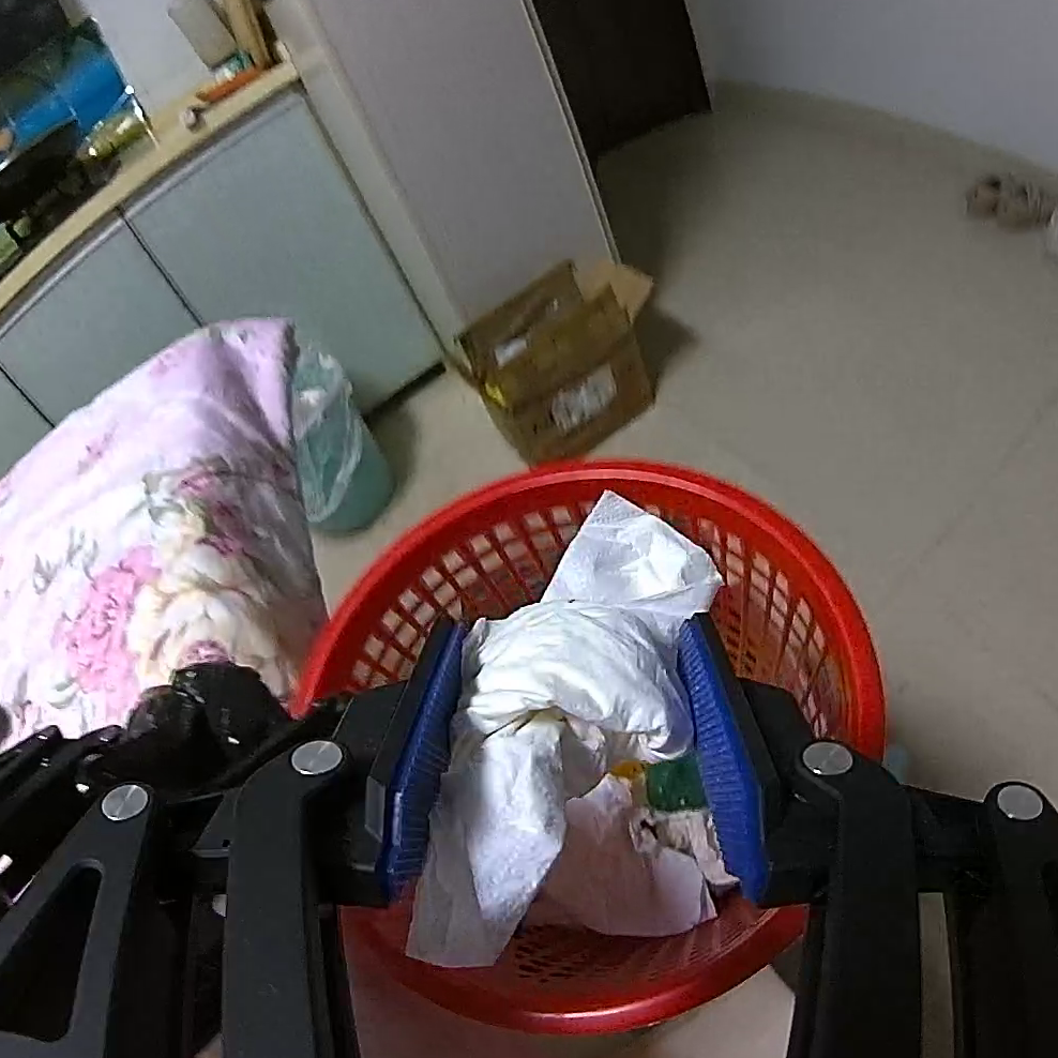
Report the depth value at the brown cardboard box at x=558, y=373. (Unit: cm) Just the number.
104.8
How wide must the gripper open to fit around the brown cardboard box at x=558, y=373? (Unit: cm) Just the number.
29.5
